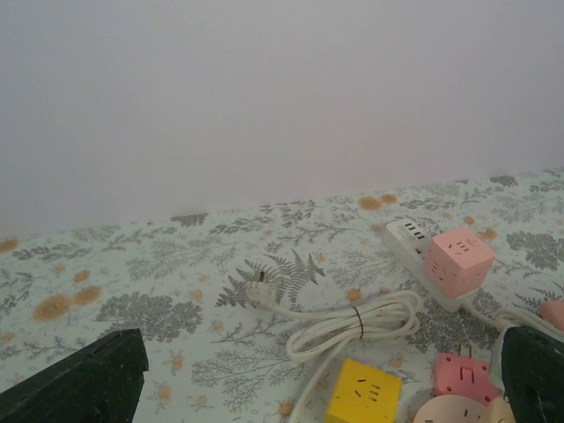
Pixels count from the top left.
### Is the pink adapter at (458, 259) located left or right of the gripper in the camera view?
Right.

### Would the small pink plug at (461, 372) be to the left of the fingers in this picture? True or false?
False.

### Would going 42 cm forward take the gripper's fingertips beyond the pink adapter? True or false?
True.

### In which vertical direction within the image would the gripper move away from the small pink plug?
Up.

